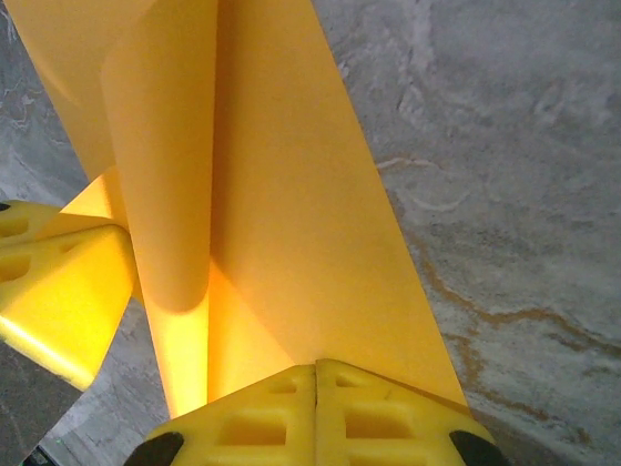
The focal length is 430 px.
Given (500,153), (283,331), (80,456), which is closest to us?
(500,153)

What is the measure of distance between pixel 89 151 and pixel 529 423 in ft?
0.432

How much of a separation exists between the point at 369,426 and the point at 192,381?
0.213ft

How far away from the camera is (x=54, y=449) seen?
355mm

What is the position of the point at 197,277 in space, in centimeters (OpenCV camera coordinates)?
(-2.6, 1.0, 10.0)

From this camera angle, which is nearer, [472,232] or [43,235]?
[472,232]

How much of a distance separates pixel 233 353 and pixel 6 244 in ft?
0.214

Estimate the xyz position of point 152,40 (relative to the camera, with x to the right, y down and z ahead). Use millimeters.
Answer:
(-25, -31, 68)

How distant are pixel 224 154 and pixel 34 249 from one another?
0.199 feet

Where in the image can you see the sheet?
(287, 175)

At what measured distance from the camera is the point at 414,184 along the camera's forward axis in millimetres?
65

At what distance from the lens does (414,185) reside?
0.213ft

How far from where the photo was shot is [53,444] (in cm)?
35.0

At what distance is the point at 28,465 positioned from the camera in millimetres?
392

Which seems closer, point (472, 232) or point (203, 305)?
point (472, 232)

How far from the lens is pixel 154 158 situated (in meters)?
0.080

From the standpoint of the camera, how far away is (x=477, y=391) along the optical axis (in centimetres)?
7.0

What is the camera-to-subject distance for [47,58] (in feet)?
0.422
